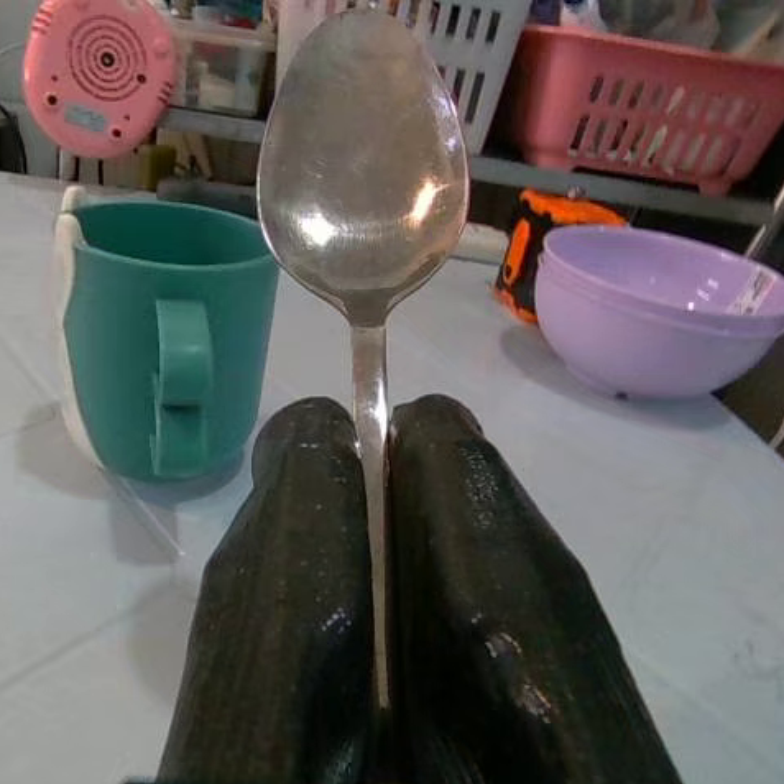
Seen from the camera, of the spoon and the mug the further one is the mug.
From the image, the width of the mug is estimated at 7 centimetres.
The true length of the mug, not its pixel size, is 11 centimetres.
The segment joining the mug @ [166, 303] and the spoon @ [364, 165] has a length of 10 centimetres.
